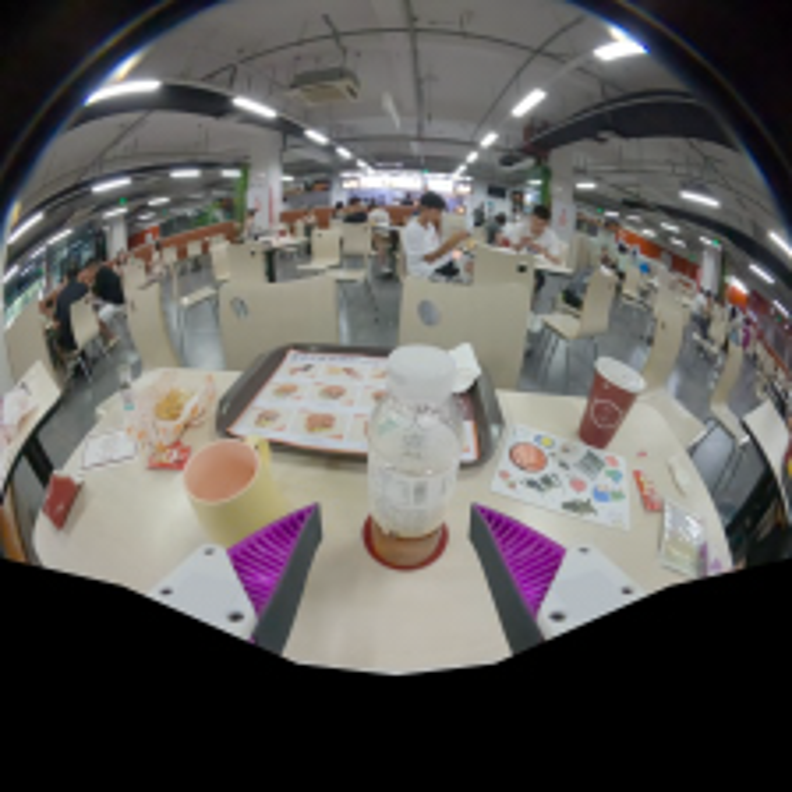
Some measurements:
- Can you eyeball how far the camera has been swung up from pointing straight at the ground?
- 55°
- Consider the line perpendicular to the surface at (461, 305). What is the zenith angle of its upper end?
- 74°
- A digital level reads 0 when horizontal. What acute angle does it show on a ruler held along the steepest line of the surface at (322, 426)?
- 1°
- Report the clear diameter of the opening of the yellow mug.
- 0.079 m
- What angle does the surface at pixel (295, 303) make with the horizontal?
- 77°
